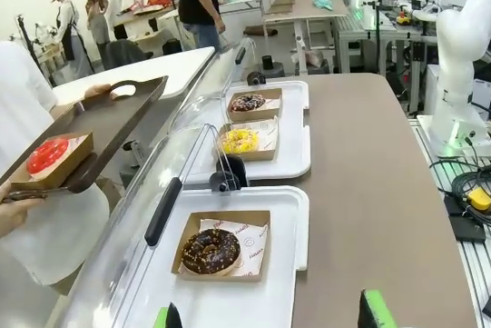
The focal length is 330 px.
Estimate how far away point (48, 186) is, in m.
0.45
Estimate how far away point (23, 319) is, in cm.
160.8
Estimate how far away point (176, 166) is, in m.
0.42
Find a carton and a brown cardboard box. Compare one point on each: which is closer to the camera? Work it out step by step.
Carton: pixel (73, 164), depth ~ 47.5 cm
Brown cardboard box: pixel (258, 218), depth ~ 55.3 cm
Depths: 47.5 < 55.3
Answer: carton
